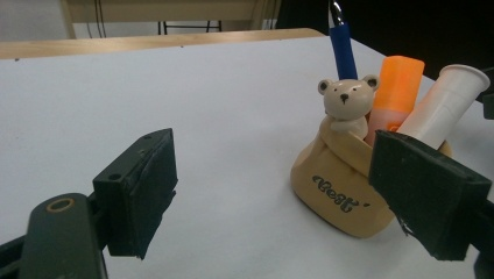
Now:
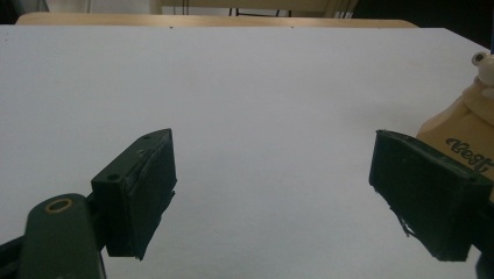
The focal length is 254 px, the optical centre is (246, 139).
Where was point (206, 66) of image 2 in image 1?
[49, 110]
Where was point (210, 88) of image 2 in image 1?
[42, 142]
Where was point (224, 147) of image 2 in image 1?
hidden
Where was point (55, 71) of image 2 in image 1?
out of view
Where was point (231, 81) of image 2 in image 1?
[78, 127]
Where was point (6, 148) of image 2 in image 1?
out of view
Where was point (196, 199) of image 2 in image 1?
out of view
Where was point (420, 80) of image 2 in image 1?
[313, 95]
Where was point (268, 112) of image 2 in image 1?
hidden
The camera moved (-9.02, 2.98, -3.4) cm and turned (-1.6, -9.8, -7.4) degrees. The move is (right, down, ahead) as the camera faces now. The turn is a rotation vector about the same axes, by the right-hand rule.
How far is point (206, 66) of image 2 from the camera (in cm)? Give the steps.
Same point in image 1: (49, 110)
Lens distortion: small
Corrected for the turn = (49, 110) rotated by (1.6, 9.8, 7.4) degrees = (115, 86)
Parallax in x = 115 - 206 = -91 px
Pixels from centre = 115 - 246 = -131 px
Depth = (focal length * move right - pixels from centre * move ahead) / parallax = (254 * (-9.02) - (-131) * (-3.4)) / (-91) = (-2291.08 - 445.4) / (-91) = -2736.48 / (-91) = 30.1 cm
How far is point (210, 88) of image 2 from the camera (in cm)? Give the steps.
Same point in image 1: (42, 142)
Lens distortion: small
Corrected for the turn = (42, 142) rotated by (1.6, 9.8, 7.4) degrees = (107, 114)
Parallax in x = 107 - 210 = -103 px
Pixels from centre = 107 - 246 = -139 px
Depth = (focal length * move right - pixels from centre * move ahead) / parallax = (254 * (-9.02) - (-139) * (-3.4)) / (-103) = (-2291.08 - 472.6) / (-103) = -2763.68 / (-103) = 26.8 cm
